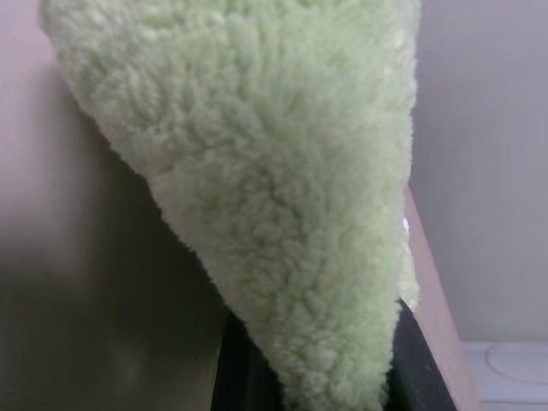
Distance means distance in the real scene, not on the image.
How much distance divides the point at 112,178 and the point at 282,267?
0.193 feet

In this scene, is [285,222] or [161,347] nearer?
[285,222]

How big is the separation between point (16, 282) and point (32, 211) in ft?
0.05

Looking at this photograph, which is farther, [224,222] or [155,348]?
[155,348]

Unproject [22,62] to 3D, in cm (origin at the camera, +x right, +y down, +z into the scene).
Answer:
(-5.5, -3.2, 7.3)

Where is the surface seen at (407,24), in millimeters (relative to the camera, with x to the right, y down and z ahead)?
(22, -31, 56)

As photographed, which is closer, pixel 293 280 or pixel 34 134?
pixel 293 280

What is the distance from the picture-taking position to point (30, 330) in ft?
0.22

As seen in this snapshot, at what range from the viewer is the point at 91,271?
79mm

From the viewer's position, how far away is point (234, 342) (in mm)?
62

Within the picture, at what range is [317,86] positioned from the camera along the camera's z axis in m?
0.05

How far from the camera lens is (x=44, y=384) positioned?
6.6 centimetres

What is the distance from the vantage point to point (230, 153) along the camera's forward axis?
50mm

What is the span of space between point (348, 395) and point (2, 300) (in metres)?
0.07

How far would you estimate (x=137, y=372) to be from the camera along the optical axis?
0.08 meters

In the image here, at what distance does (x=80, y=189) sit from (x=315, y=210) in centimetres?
5.9

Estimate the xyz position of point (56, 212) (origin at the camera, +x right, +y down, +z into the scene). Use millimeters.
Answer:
(-48, 1, 73)

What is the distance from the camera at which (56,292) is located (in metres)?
0.07

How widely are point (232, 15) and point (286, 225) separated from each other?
32 millimetres

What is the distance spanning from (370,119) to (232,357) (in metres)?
0.05

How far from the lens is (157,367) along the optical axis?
85 mm
